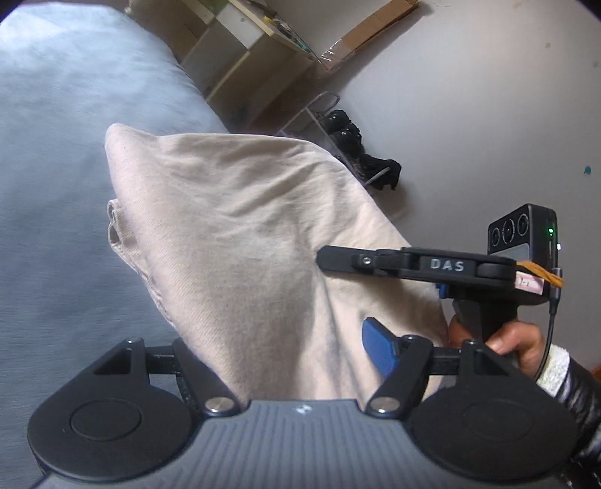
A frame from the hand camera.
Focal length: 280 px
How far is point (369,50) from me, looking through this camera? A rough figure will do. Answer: Looks like 39 inches.
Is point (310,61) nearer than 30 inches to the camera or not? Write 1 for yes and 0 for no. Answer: 0
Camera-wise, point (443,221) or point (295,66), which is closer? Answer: Point (295,66), I think.
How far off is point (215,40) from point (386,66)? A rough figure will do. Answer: 29 inches or so.
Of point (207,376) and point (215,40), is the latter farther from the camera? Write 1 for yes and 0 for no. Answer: 1
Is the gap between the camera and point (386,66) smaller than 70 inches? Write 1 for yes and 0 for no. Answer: 1
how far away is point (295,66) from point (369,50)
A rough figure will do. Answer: Straight line: 14 inches.
